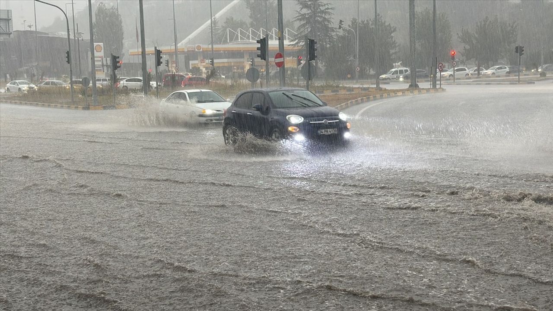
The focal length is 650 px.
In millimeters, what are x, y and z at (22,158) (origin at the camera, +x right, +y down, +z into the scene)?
(-5495, 70, 14109)

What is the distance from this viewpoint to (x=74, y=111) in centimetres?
3606

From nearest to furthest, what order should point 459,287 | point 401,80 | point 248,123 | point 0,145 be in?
point 459,287 → point 248,123 → point 0,145 → point 401,80

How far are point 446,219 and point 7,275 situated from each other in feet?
14.2

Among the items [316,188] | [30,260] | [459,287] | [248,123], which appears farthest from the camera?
[248,123]

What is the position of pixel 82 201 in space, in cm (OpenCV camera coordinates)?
(-264, 62, 886)

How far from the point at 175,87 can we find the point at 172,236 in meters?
45.1

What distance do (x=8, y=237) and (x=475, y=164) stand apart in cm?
739

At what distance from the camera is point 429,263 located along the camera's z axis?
5.37 metres

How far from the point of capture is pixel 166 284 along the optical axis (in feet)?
16.6

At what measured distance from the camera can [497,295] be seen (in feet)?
15.0

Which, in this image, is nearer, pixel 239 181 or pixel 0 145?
pixel 239 181

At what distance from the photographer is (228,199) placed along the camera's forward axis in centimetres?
859

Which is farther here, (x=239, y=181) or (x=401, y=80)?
(x=401, y=80)

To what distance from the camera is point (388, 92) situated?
4166 cm

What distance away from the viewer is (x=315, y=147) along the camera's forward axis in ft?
43.4

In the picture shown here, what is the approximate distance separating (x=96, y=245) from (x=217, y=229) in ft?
4.10

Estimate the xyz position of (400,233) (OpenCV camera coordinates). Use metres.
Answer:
(1.23, 0.77, 6.44)

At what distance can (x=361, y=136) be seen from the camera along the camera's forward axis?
54.1 feet

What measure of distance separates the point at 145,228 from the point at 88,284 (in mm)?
1971

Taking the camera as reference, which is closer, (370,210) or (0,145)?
(370,210)

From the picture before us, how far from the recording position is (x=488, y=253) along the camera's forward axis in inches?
221

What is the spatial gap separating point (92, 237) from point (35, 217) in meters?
1.51
